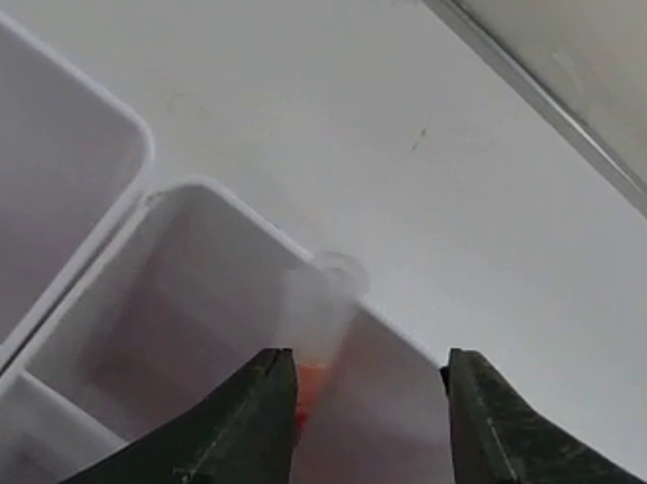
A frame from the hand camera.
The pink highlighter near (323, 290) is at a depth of 16.4 cm.
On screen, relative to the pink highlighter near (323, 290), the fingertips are lower.
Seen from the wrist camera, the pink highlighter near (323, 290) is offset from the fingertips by 1.1 cm to the left.
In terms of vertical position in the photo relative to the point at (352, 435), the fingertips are further up.
